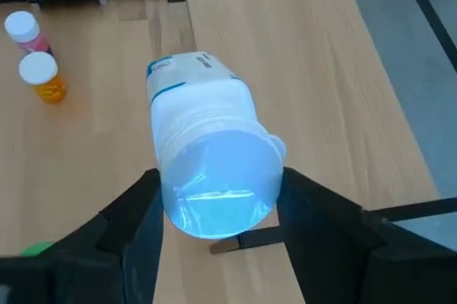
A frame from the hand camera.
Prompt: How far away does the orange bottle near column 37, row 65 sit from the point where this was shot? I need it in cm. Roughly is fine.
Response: 41

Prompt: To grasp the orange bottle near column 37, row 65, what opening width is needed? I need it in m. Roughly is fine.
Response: 0.04

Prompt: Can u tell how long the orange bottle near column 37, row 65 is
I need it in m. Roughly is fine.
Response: 0.07

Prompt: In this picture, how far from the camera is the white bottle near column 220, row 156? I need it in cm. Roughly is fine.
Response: 9

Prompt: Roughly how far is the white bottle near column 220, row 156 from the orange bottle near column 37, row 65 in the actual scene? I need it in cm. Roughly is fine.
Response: 39

